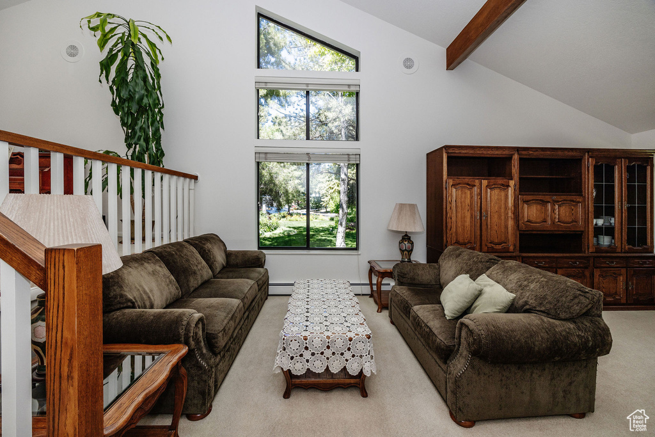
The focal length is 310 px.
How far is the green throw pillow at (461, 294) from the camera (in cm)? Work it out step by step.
Opposite edges: (477, 284), (446, 318)
Real size ~ 33.0 cm
Size in the image = sqrt((477 - 446)**2 + (318 - 284)**2) = 46 px
Depth = focal length * real size / size in the image = 310 * 33.0 / 46 = 222.4 cm
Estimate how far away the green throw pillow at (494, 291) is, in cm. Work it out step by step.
Opposite edges: (468, 312), (515, 296)
Real size ~ 33.4 cm
Size in the image = sqrt((515 - 468)**2 + (312 - 296)**2) = 50 px
Depth = focal length * real size / size in the image = 310 * 33.4 / 50 = 207.1 cm
